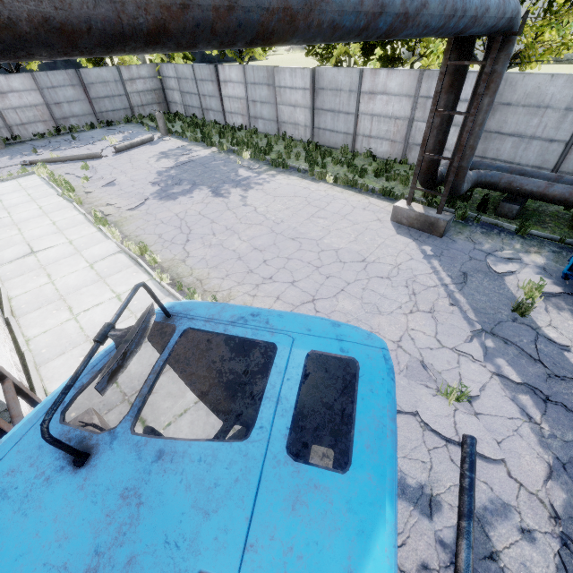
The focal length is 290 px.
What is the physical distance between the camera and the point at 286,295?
7.19 meters

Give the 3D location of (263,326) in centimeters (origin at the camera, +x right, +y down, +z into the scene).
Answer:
(-16, 29, 206)

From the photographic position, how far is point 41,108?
20672 millimetres

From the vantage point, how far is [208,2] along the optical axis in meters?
1.92

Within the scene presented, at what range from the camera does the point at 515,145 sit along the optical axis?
10.9m

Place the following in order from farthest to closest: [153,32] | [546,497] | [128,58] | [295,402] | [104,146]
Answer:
[128,58], [104,146], [546,497], [153,32], [295,402]

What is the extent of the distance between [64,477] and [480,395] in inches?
230

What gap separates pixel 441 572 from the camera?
3.40 metres

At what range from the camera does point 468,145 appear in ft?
26.0

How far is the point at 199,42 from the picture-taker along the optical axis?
6.88 feet

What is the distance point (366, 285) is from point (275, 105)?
619 inches

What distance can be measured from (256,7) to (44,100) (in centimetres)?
2760

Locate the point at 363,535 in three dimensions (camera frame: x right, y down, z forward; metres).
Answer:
(0.35, 1.12, 1.28)

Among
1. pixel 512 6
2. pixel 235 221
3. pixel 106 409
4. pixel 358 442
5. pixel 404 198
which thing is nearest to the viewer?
pixel 358 442

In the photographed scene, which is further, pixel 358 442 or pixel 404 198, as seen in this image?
pixel 404 198

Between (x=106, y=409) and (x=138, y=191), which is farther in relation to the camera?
(x=138, y=191)

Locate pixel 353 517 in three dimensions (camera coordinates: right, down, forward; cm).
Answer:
(31, 106, 132)

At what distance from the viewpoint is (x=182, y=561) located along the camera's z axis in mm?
1265

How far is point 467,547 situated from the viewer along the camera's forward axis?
221 centimetres

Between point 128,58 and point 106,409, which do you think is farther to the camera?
point 128,58

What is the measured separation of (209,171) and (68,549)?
591 inches

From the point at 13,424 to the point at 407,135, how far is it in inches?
625

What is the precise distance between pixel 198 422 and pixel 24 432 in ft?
11.4
